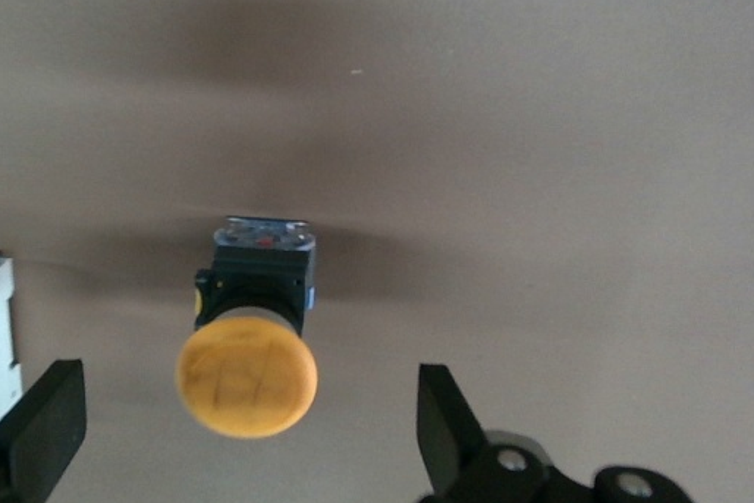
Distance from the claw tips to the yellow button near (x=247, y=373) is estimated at 0.5 inches.
